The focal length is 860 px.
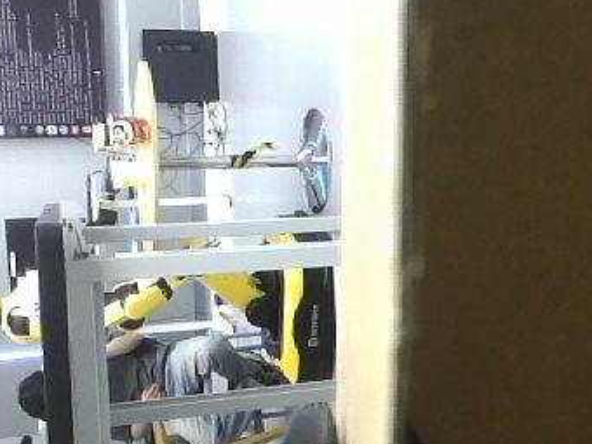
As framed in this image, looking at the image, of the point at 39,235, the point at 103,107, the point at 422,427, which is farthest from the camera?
the point at 103,107

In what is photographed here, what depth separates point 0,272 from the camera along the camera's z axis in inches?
225.73

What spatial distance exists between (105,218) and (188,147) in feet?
6.16

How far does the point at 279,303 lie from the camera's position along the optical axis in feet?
11.95

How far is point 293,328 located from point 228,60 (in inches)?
96.85

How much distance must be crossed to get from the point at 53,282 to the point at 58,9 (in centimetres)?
436.7

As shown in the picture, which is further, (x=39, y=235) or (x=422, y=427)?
(x=39, y=235)

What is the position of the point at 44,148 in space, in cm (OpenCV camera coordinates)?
(-162.5, -47.2, 571.2)

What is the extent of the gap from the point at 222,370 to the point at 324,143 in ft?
3.65

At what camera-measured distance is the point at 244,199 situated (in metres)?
5.09

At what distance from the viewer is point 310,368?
3572 millimetres

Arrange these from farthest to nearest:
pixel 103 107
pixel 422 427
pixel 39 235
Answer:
pixel 103 107 → pixel 39 235 → pixel 422 427

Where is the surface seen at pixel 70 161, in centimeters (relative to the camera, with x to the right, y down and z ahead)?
(-147.4, -39.8, 576.5)

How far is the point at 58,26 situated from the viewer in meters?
5.65

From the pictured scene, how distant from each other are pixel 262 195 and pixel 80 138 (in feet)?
5.30

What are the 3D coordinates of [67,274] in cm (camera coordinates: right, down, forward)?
(-43.6, 10.1, 167.4)

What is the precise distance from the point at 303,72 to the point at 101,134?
45.17 inches

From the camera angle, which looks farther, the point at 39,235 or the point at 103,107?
the point at 103,107

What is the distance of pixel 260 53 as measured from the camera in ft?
15.88

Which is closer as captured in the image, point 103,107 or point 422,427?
point 422,427

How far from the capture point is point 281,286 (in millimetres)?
3647

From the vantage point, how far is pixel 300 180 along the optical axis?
416.8 centimetres

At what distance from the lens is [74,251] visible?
1724 mm
